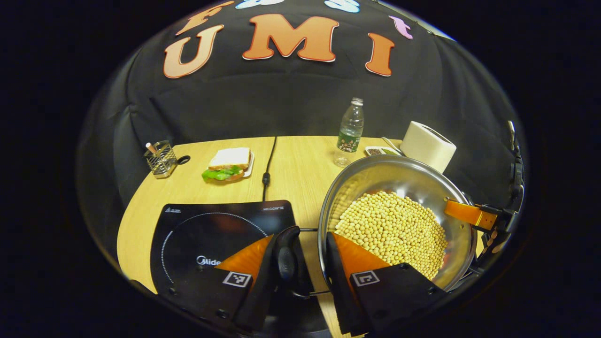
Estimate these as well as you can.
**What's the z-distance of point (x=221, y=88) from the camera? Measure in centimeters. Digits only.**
47

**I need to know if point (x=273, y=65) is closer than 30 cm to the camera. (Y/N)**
N

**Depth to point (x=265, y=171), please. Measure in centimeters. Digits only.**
43

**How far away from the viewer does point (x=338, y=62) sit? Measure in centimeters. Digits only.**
43

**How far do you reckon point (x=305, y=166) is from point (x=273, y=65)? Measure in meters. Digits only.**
0.46

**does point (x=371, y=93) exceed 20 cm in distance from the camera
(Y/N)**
Y

